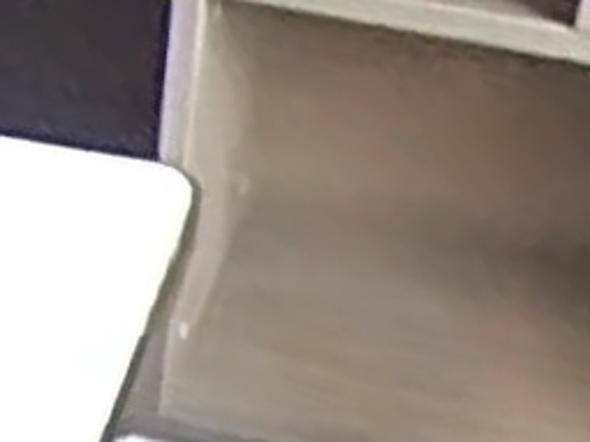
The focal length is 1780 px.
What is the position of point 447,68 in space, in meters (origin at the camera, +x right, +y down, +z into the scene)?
(0.120, -0.120, 1.417)

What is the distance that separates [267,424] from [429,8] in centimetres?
33.4

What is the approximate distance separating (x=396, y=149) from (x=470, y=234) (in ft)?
0.29

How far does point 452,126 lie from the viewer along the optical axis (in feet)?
4.66

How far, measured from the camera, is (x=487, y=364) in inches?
50.95

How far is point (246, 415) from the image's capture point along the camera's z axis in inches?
46.40

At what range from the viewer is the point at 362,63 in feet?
4.57

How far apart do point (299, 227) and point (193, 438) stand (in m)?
0.22

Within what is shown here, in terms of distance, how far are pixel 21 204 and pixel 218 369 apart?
18.8 cm

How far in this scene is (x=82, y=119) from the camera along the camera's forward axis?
1424mm

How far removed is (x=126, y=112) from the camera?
143.0cm

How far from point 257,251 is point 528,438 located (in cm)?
23.1

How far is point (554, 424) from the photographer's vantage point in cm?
125.2

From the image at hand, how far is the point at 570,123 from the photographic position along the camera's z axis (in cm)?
144.5

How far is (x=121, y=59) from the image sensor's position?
134.9 cm

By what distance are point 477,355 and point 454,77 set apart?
0.785 ft

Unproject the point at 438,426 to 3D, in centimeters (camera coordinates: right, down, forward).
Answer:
(9.7, 14.0, 122.5)

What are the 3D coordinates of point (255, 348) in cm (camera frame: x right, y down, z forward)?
(-2.7, 8.7, 121.7)

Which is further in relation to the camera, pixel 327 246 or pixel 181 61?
pixel 327 246
